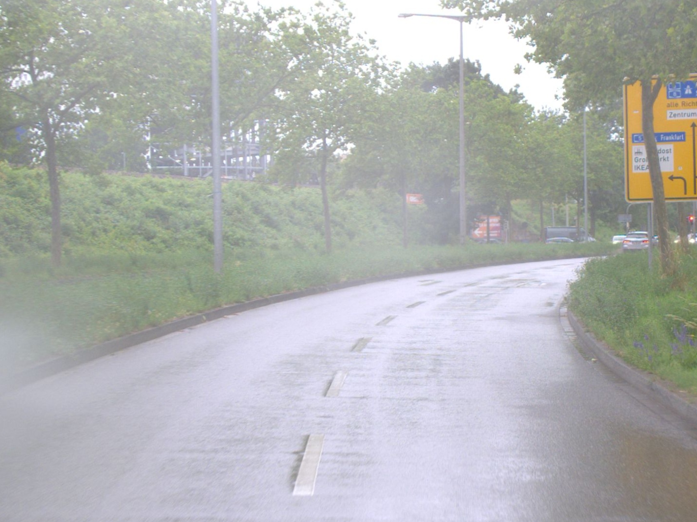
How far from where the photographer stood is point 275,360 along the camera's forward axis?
19.5 meters

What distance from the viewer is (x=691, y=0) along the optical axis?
20597 mm

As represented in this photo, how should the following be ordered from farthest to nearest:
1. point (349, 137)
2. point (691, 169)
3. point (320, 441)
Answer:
point (349, 137) > point (691, 169) > point (320, 441)

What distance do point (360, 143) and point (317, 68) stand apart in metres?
10.8

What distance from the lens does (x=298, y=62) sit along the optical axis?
65.9 m

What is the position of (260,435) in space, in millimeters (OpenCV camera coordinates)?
(-652, 1291, 12505)

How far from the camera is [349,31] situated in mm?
78592

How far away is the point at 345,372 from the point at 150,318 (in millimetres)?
5388

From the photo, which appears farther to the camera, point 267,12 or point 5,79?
point 267,12

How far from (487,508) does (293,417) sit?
472 cm

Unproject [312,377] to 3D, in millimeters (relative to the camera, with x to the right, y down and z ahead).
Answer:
(-375, 1201, 17395)

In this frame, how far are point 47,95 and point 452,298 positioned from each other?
606 inches

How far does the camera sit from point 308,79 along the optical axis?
221 feet

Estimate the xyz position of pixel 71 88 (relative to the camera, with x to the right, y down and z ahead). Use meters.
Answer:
(-7.77, -4.79, 47.16)

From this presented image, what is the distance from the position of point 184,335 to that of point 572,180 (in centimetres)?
2003

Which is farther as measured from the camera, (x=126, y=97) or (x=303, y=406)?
(x=126, y=97)

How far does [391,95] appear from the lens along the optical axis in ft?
262

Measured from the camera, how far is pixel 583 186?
41999mm

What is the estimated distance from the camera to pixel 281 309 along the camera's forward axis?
31.1 m

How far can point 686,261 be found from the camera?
3303 centimetres

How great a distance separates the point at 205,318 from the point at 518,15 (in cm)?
1181

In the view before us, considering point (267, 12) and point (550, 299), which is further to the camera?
point (267, 12)

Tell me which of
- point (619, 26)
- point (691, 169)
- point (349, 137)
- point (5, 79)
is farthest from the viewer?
point (349, 137)
